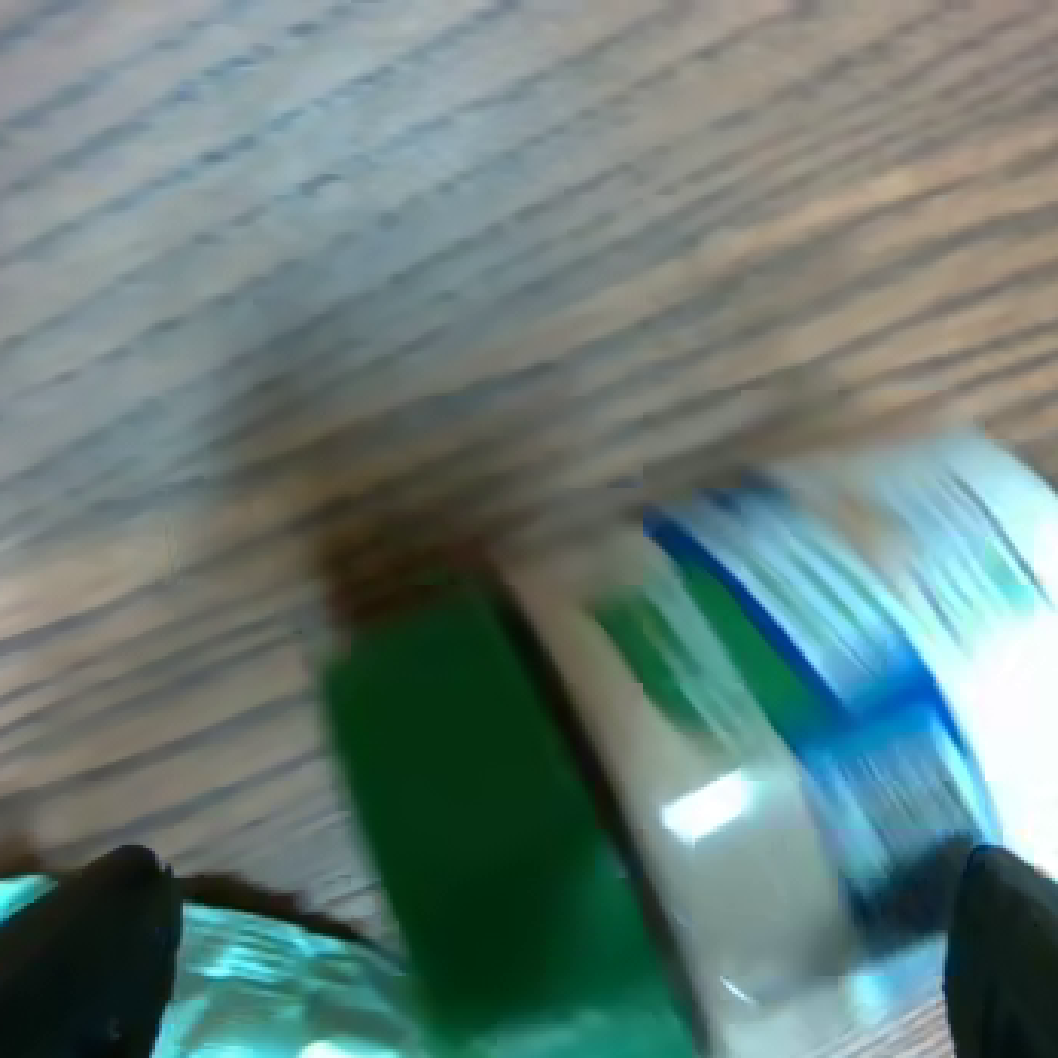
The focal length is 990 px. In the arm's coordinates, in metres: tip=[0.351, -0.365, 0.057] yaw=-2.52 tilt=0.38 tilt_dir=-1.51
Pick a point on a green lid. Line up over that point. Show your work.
Green lid: pixel (483, 855)
Spot straight below the gripper: (540, 902)
Gap right in the image ≈ -0.005 m
Gap up in the image ≈ 0.003 m
Image right, in the arm's axes = (cos(yaw), sin(yaw)) = (cos(-2.52), sin(-2.52)) = (-0.813, -0.582)
Image up, in the arm's axes = (-sin(yaw), cos(yaw)) = (0.582, -0.813)
Move = gap right * image right + gap up * image up = -0.005 * (-0.813, -0.582) + 0.003 * (0.582, -0.813) = (0.006, 0.000) m
New position = tip + move = (0.351, -0.365) + (0.006, 0.000) = (0.357, -0.365) m
Length of the move = sqrt(0.006^2 + 0.000^2) = 0.006 m
Already lined up (within 0.02 m)? 0.006 < 0.02, so yes
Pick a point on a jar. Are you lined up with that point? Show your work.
Jar: pixel (852, 733)
Spot straight below the gripper: (540, 902)
Gap right in the image ≈ 0.032 m
Gap up in the image ≈ 0.015 m
Image right, in the arm's axes = (cos(yaw), sin(yaw)) = (cos(-2.52), sin(-2.52)) = (-0.813, -0.582)
Image up, in the arm's axes = (-sin(yaw), cos(yaw)) = (0.582, -0.813)
Move = gap right * image right + gap up * image up = 0.032 * (-0.813, -0.582) + 0.015 * (0.582, -0.813) = (-0.017, -0.031) m
New position = tip + move = (0.351, -0.365) + (-0.017, -0.031) = (0.334, -0.396) m
Length of the move = sqrt((-0.017)^2 + (-0.031)^2) = 0.035 m
Lined up (within 0.02 m)? 0.035 >= 0.02, so no
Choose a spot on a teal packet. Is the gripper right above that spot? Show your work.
Teal packet: pixel (257, 992)
Spot straight below the gripper: (540, 902)
Gap right in the image ≈ -0.031 m
Gap up in the image ≈ -0.037 m
Image right, in the arm's axes = (cos(yaw), sin(yaw)) = (cos(-2.52), sin(-2.52)) = (-0.813, -0.582)
Image up, in the arm's axes = (-sin(yaw), cos(yaw)) = (0.582, -0.813)
Move = gap right * image right + gap up * image up = -0.031 * (-0.813, -0.582) + (-0.037) * (0.582, -0.813) = (0.004, 0.048) m
New position = tip + move = (0.351, -0.365) + (0.004, 0.048) = (0.355, -0.317) m
Length of the move = sqrt(0.004^2 + 0.048^2) = 0.048 m
Lined up (within 0.02 m)? 0.048 >= 0.02, so no
